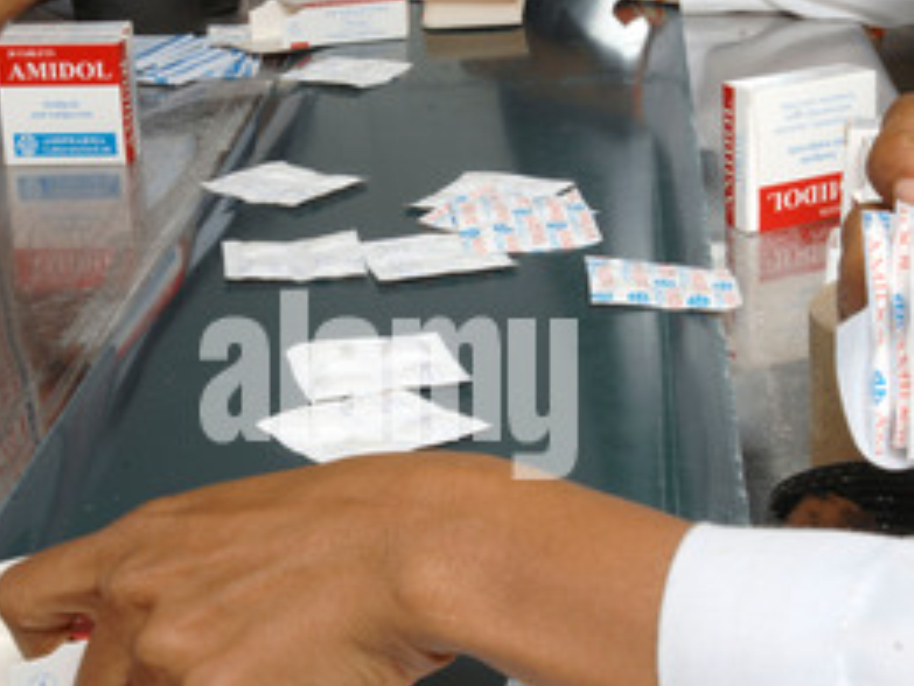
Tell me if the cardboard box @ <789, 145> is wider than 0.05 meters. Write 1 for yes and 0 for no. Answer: 1
